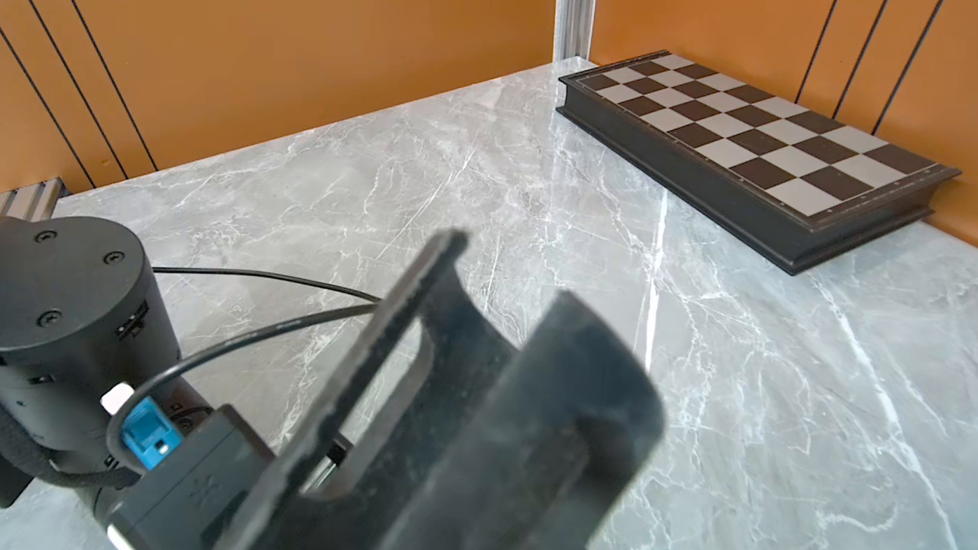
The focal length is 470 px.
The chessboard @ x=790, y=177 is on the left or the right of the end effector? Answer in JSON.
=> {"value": "right"}
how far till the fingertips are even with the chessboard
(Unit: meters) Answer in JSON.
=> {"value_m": 0.297}
